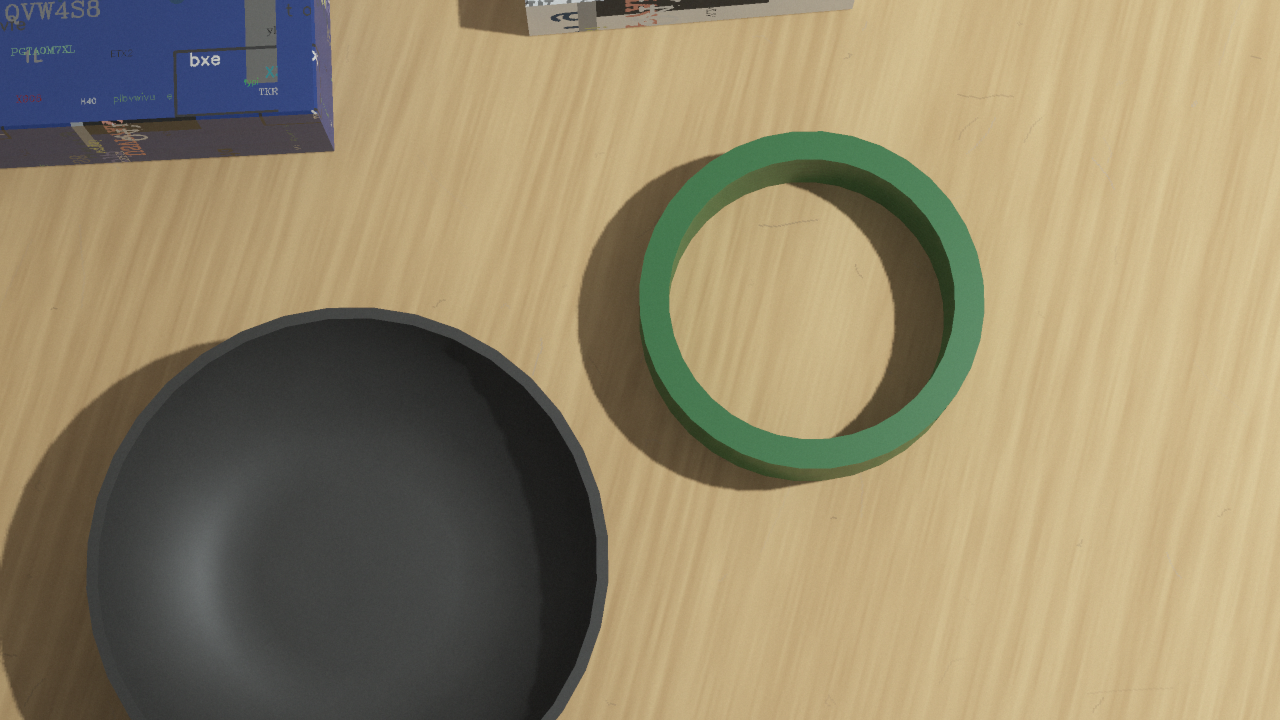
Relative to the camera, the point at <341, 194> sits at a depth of 67.6 cm.
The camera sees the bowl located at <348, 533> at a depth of 65.4 cm.
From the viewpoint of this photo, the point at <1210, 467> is 66.2 cm away.
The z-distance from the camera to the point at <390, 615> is 65.0 cm.
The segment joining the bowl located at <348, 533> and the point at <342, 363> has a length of 4.6 cm.
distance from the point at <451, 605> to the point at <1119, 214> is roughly 21.3 cm
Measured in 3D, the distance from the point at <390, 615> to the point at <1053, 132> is 22.6 cm.
